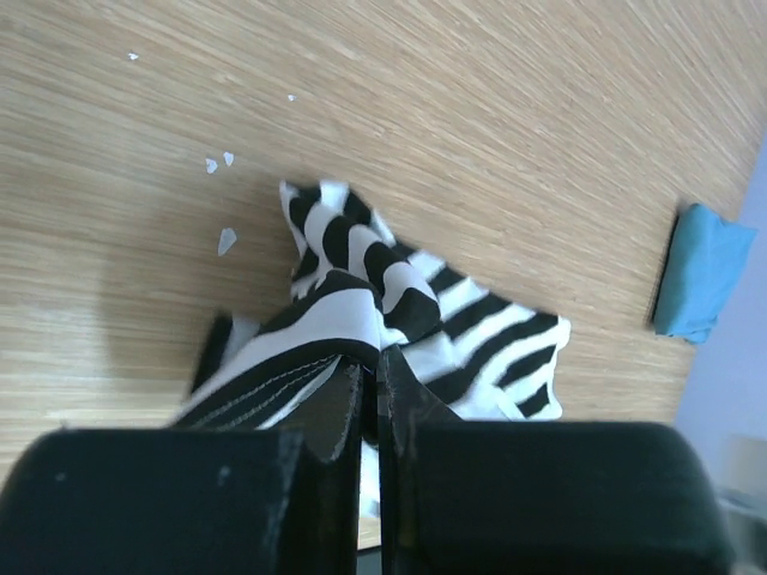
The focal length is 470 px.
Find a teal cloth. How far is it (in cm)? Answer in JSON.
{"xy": [710, 250], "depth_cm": 58.5}
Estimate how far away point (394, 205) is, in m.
0.328
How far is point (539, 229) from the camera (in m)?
0.429
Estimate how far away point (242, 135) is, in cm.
25.7
